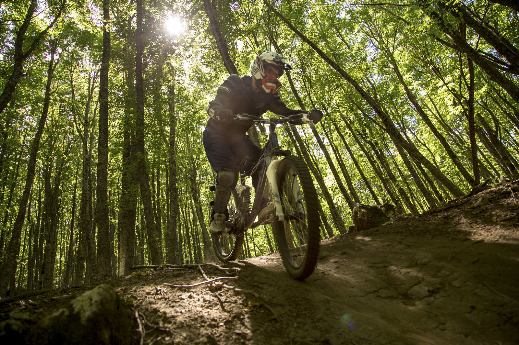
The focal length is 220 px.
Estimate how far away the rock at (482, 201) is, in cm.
327.7
